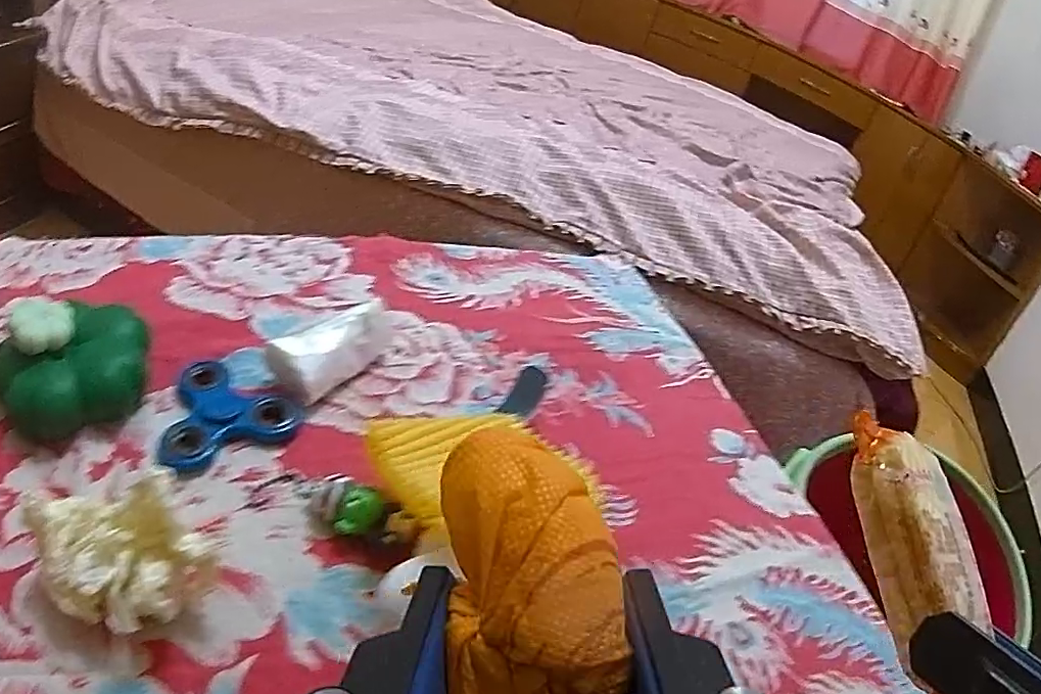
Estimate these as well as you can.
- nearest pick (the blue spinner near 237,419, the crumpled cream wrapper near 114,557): crumpled cream wrapper
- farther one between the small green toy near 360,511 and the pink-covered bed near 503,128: pink-covered bed
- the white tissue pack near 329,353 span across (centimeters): 3.5
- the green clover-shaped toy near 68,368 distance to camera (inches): 9.2
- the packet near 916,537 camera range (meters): 0.149
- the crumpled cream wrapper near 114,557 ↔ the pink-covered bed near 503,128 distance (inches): 33.2
